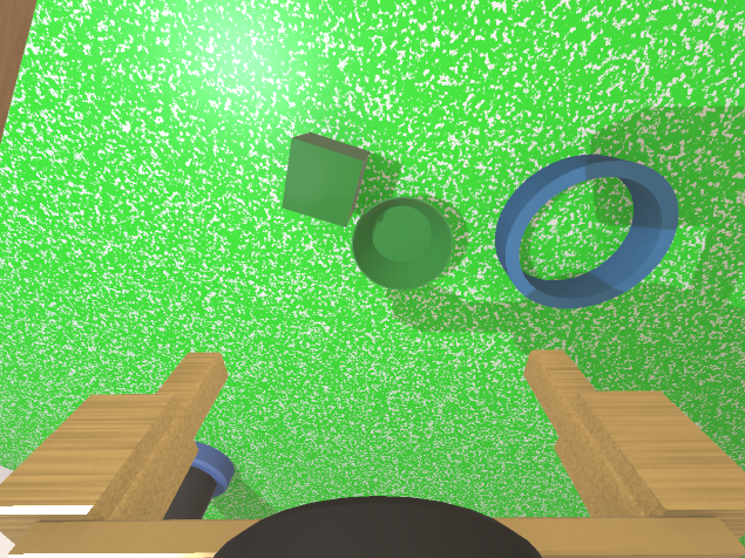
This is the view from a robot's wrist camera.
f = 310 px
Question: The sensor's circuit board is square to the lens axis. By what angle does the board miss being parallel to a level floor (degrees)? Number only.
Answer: 30

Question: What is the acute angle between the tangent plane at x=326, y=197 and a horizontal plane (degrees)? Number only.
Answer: 0

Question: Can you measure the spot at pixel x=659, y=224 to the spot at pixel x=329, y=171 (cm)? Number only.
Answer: 18.5

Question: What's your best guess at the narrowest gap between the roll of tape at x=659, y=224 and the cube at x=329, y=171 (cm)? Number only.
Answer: 9.1

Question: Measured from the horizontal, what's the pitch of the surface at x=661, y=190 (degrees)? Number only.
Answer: 1

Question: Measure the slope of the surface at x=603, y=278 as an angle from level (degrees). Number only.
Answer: 90

